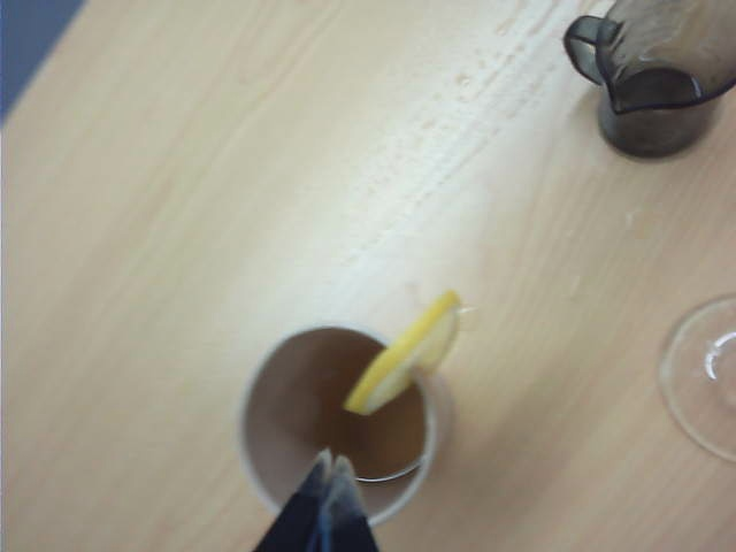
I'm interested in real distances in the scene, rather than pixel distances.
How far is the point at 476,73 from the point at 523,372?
0.554ft

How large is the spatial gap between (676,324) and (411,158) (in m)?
0.16

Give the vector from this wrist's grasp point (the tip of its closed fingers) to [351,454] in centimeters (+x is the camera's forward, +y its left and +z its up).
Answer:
(16.0, 0.4, -4.9)

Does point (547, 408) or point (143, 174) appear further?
point (143, 174)

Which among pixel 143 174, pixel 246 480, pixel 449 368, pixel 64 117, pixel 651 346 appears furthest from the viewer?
pixel 64 117

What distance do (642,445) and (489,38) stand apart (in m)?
0.23

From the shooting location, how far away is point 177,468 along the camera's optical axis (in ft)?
1.03

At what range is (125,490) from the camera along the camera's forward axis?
32.3cm

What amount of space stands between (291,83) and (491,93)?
13.2 cm

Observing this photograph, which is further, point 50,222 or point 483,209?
point 50,222

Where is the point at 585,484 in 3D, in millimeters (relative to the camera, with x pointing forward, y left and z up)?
(240, -95, -95)

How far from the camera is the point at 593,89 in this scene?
0.27m

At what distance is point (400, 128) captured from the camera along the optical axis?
308 millimetres

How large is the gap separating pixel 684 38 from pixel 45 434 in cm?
43.8

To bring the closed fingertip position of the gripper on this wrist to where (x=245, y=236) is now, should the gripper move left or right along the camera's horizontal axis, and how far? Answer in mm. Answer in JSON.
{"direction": "left", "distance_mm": 74}

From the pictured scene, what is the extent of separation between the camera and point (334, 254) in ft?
1.01

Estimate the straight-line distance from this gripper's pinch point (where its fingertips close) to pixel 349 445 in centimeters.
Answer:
16.9

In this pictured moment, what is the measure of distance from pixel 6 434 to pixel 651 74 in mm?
461

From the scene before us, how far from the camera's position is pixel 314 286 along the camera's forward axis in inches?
12.08

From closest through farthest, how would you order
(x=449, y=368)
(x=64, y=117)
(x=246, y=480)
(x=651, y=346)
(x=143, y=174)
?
1. (x=651, y=346)
2. (x=449, y=368)
3. (x=246, y=480)
4. (x=143, y=174)
5. (x=64, y=117)

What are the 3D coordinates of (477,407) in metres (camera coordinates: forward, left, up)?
(0.263, -0.050, -0.066)

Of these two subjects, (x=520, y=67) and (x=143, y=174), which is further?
(x=143, y=174)

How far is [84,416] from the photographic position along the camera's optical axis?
34.5cm

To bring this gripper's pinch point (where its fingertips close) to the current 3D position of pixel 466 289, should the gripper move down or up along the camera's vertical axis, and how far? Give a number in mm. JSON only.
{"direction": "up", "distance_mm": 32}

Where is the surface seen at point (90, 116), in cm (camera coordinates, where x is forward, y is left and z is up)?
(40.1, 22.0, 12.3)

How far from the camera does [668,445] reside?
23.2cm

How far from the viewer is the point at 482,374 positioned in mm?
265
